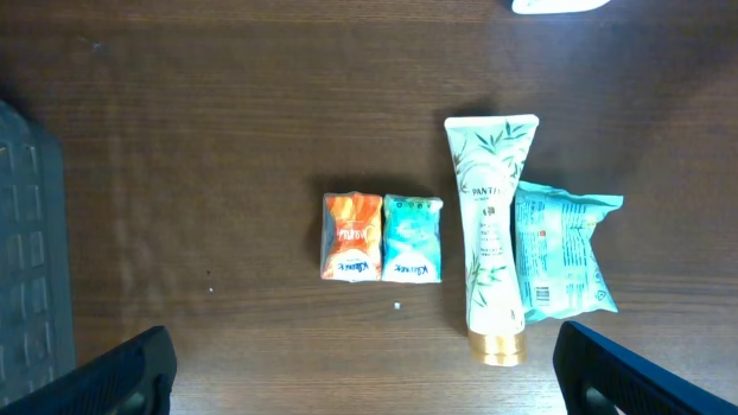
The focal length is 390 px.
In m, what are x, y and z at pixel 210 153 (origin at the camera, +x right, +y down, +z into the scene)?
(-0.144, -0.049, 0.349)

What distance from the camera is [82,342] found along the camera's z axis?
13.80 inches

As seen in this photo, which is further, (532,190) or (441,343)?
(441,343)

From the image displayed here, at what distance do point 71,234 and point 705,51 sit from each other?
0.612 metres

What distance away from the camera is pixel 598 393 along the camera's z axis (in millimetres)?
79

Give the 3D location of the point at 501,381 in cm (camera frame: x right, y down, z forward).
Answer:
(12.7, 16.7, 36.8)

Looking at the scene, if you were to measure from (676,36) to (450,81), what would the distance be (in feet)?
0.719

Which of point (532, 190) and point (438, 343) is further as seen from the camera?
point (438, 343)

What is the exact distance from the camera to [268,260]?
355 millimetres

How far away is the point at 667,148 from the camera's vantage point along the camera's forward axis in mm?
364

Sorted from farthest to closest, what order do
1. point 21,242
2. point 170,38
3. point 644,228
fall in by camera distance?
point 644,228 > point 170,38 > point 21,242

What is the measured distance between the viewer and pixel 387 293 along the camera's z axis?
1.182 ft

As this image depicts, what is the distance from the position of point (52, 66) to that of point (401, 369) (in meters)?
0.421

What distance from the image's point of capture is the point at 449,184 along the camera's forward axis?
35.8 centimetres

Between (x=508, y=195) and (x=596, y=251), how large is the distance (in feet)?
0.417

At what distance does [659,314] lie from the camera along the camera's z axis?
0.371 metres

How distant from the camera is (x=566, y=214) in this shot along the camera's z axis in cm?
32.0

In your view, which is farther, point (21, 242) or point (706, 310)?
point (706, 310)

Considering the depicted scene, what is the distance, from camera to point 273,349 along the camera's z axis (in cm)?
35.9

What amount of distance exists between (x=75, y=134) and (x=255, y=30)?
0.617 feet

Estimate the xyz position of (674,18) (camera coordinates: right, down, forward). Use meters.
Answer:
(0.286, -0.177, 0.358)

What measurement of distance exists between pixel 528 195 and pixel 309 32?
0.243 meters

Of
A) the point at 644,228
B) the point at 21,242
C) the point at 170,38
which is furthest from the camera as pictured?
the point at 644,228
